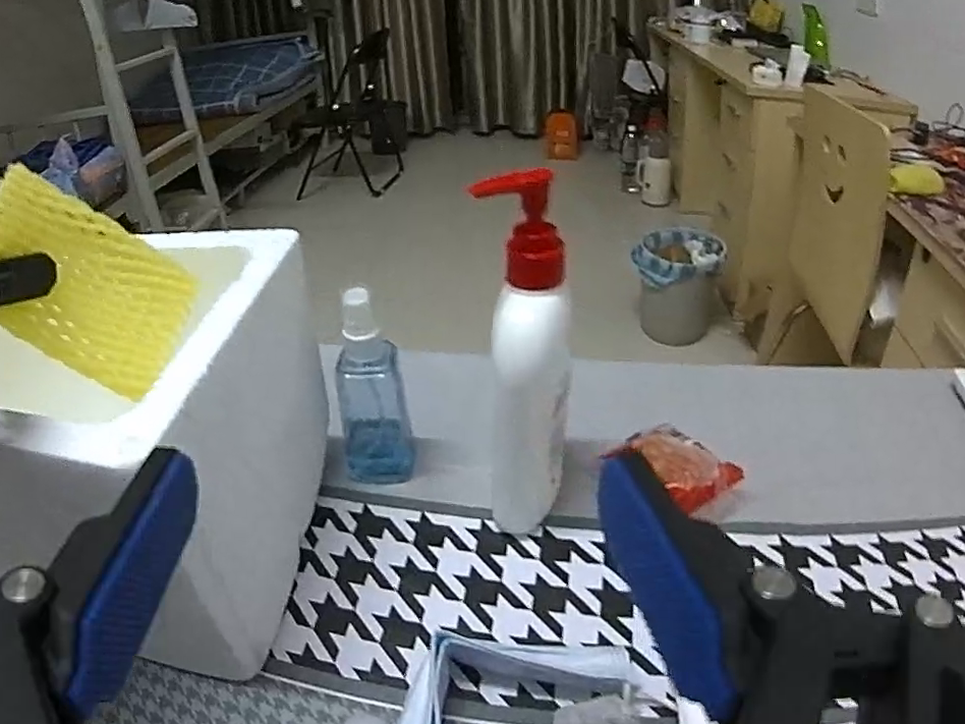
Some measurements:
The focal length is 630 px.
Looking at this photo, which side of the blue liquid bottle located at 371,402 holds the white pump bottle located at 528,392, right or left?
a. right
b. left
a
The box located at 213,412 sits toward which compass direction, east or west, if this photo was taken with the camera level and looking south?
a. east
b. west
a
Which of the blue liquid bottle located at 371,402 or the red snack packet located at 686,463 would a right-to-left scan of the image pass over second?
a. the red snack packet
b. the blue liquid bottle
b
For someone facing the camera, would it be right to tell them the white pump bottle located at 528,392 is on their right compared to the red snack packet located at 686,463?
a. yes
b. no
a
